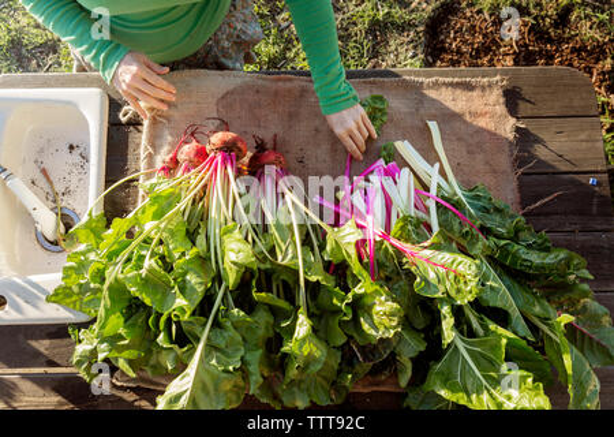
Please, the length of the sink drain hole (meters)? -> 0.11 m
Distance between the sink drain hole @ x=67, y=224 and the green leaf @ x=483, y=377 please
Give it in meters. -> 1.01 m
Tell me which of the burlap sack and the green leaf @ x=483, y=377 is more distant from the lens. -> the burlap sack
i need the depth for the sink drain hole
Give it in meters. -> 1.50 m
